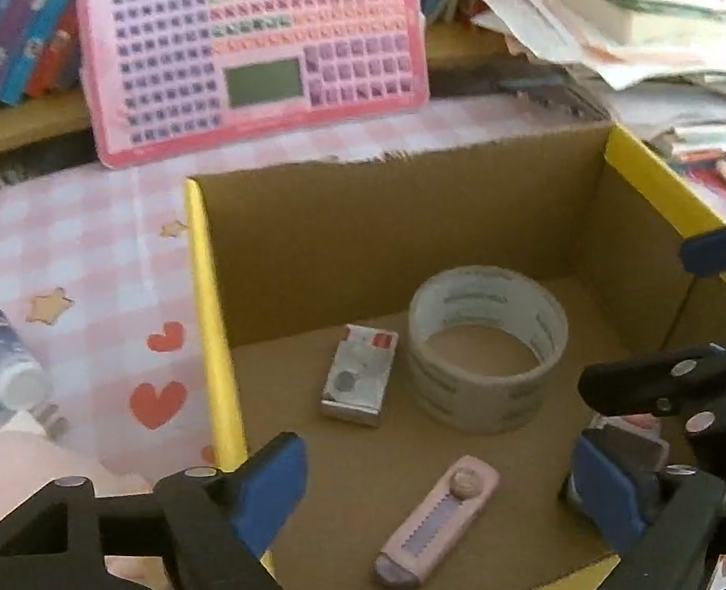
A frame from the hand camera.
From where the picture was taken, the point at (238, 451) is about 7 inches away.
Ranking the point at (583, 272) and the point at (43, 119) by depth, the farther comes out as the point at (43, 119).
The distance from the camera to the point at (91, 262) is 16 inches.
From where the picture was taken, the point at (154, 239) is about 17 inches away.
